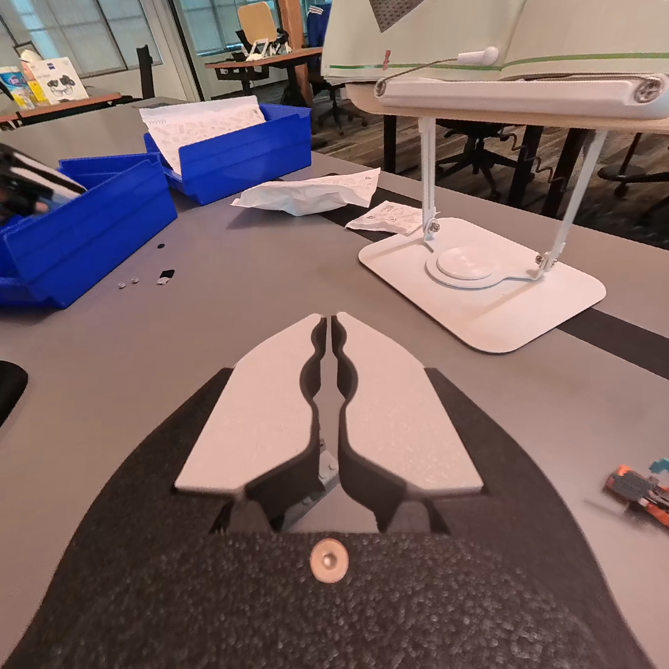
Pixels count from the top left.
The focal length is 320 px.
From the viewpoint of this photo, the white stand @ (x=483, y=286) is 330 mm away.
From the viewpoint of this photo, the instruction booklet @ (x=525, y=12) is 213 mm away.
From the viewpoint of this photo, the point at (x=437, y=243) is 400 mm away.
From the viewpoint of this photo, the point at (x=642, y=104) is 178 mm away.
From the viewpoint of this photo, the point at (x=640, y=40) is 175 mm away.
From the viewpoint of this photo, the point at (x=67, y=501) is 220 mm away.
